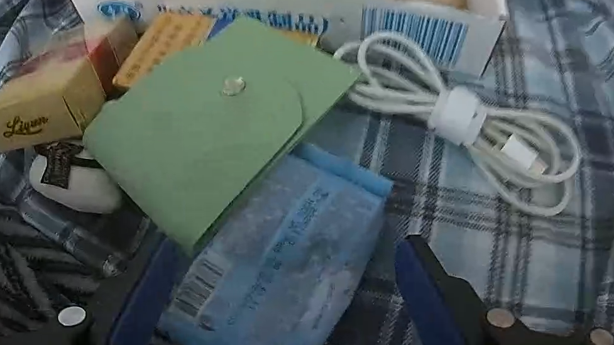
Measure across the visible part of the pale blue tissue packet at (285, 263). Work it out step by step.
Real size ≈ 4.5 cm
Endpoints: (222, 225), (349, 302)
Size in pixels = √((349 − 222)² + (302 − 225)²) = 149 px
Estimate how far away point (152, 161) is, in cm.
13.2
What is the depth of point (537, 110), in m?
0.160
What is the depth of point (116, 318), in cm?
7.0
